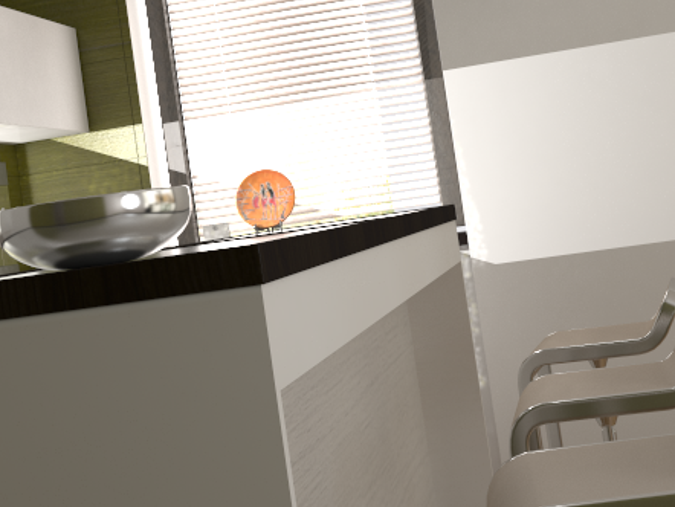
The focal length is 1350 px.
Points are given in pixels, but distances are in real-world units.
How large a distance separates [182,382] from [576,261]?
11.5ft

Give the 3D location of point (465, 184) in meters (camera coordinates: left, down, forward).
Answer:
(-0.49, -0.27, 5.16)

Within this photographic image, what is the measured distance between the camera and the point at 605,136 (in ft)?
16.6

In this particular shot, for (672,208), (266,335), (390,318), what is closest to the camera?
(266,335)

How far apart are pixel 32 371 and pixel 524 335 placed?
11.5ft

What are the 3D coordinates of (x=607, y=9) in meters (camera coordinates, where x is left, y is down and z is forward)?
(-1.01, -0.91, 5.04)

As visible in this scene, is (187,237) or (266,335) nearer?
(266,335)

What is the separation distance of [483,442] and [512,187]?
1019mm

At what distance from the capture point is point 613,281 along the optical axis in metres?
5.09

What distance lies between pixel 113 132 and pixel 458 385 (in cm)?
183

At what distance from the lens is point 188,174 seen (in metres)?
5.64

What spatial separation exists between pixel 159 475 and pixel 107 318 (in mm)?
217

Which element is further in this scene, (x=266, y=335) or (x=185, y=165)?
(x=185, y=165)

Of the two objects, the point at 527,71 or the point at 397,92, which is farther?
the point at 397,92

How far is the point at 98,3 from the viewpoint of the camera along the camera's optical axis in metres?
5.49

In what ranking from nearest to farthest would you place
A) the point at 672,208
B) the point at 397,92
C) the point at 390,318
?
the point at 390,318 < the point at 672,208 < the point at 397,92

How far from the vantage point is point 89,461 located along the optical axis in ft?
5.98

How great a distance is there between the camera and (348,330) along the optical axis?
235 cm

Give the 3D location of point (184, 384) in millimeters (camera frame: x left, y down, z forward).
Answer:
(201, 170, 1793)

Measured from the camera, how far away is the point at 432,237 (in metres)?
3.88

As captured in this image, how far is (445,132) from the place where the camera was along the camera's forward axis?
17.8 ft

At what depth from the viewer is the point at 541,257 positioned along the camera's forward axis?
16.8 feet

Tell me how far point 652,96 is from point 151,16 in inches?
81.9
